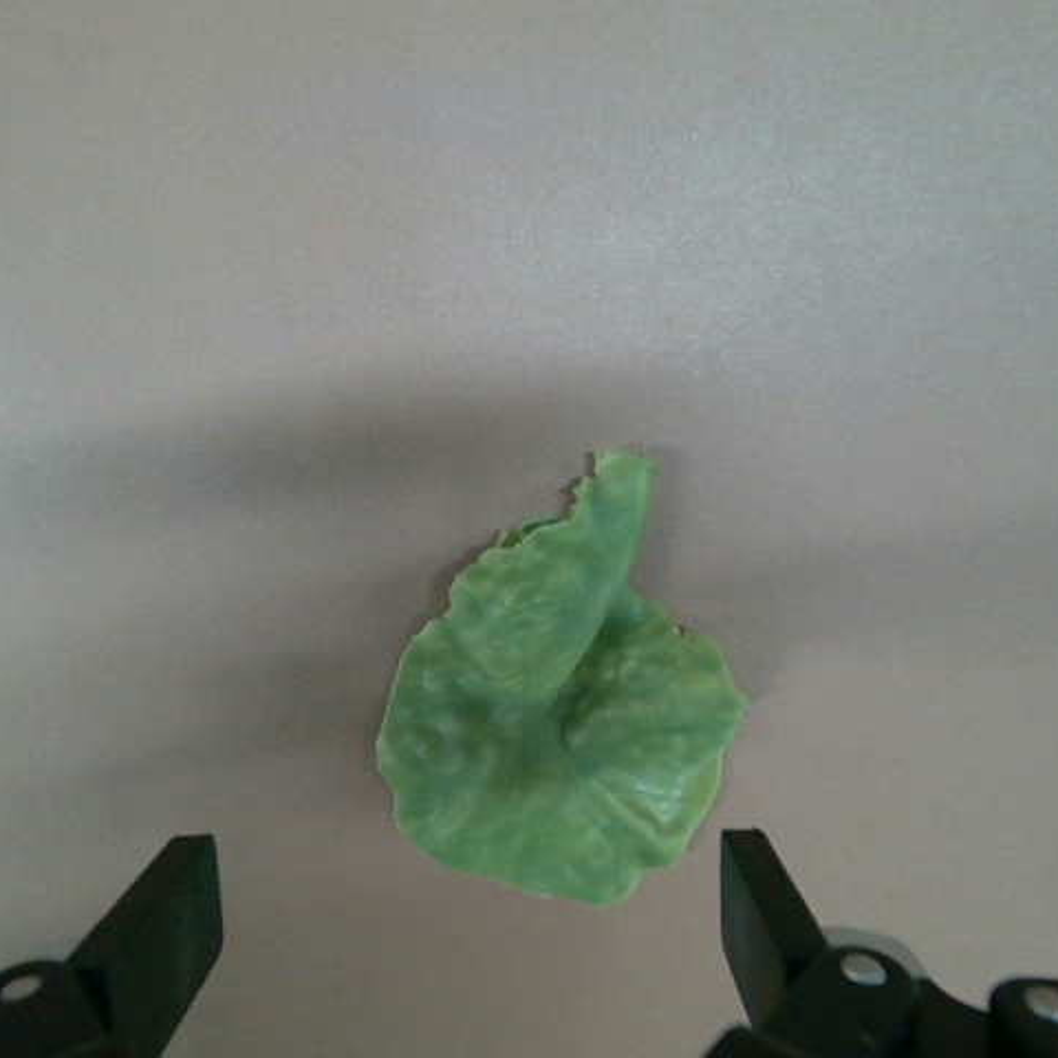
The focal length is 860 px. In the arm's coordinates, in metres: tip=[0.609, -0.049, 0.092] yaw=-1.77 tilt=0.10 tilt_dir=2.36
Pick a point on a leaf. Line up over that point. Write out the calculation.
Leaf: pixel (565, 715)
Spot straight below the gripper: (502, 682)
Offset right in the image: about 0.018 m
Offset up in the image: about -0.015 m
Image right, in the arm's axes = (cos(yaw), sin(yaw)) = (cos(-1.77), sin(-1.77)) = (-0.198, -0.980)
Image up, in the arm's axes = (-sin(yaw), cos(yaw)) = (0.980, -0.198)
Move = offset right * image right + offset up * image up = 0.018 * (-0.198, -0.980) + (-0.015) * (0.980, -0.198) = (-0.018, -0.015) m
Goal = tip + move = (0.609, -0.049) + (-0.018, -0.015) = (0.591, -0.064) m
Length of the move = sqrt((-0.018)^2 + (-0.015)^2) = 0.023 m
Lined up already (within 0.02 m)? 0.023 >= 0.02, so no
